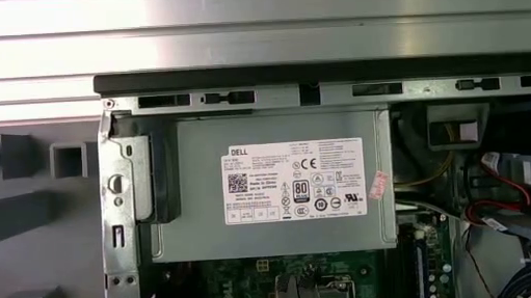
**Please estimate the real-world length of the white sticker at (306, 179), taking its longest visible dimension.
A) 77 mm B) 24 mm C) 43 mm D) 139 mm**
A

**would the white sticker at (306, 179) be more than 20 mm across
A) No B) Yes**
B

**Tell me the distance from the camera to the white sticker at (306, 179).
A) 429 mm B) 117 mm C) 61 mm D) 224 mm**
D

